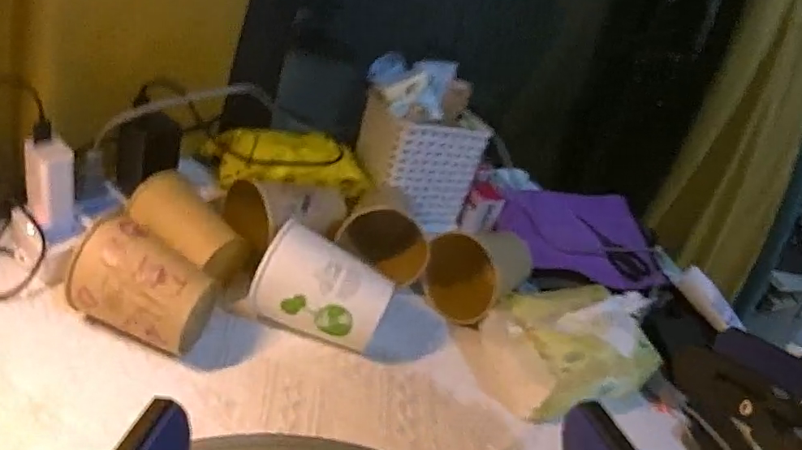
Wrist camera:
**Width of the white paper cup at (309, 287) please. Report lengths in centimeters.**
approx. 8.3 cm

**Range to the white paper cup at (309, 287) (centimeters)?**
approx. 31.2 cm

